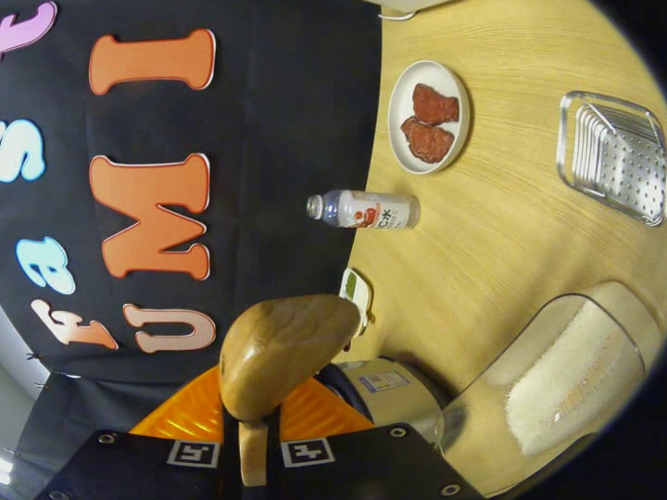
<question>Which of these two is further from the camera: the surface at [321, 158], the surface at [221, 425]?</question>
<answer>the surface at [321, 158]</answer>
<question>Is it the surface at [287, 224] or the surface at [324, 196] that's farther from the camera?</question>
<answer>the surface at [287, 224]</answer>
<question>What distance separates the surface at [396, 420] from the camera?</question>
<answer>about 11.6 inches</answer>
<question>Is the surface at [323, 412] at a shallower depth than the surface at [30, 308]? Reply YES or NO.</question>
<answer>YES</answer>
